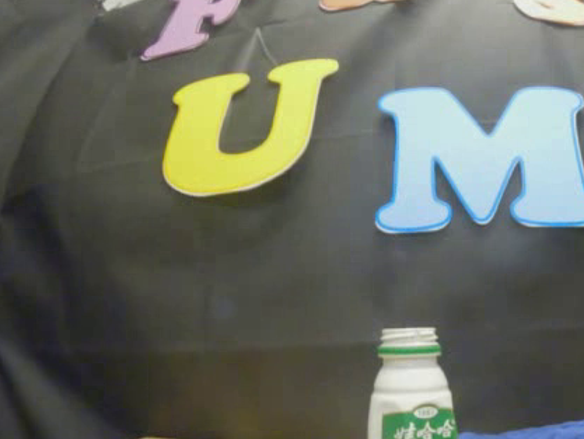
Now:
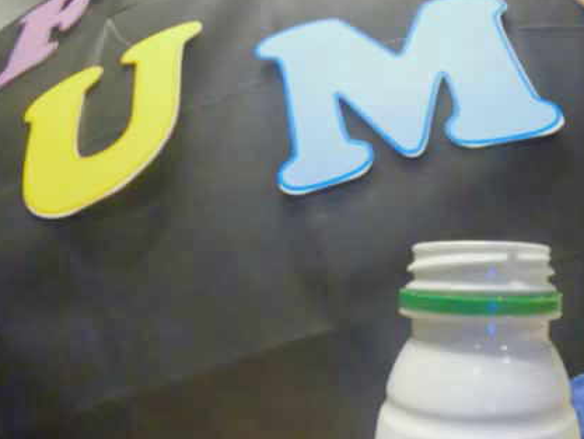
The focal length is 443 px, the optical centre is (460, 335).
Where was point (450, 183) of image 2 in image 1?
[504, 251]
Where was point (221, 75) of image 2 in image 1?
[349, 114]
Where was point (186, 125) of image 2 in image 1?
[313, 150]
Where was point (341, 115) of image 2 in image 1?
[434, 177]
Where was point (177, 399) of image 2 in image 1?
[243, 365]
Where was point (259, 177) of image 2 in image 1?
[361, 210]
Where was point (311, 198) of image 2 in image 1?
[397, 238]
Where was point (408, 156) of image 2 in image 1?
[477, 223]
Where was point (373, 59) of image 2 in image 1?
[468, 134]
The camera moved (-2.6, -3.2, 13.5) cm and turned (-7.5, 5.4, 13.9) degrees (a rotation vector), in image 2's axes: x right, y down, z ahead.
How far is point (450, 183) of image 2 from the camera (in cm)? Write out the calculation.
Match in image 1: (504, 251)
Lens distortion: too large to triangulate
Depth ≈ 48.1 cm
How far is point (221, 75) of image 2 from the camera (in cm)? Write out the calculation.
Match in image 1: (349, 114)
Lens distortion: too large to triangulate
Depth ≈ 42.7 cm
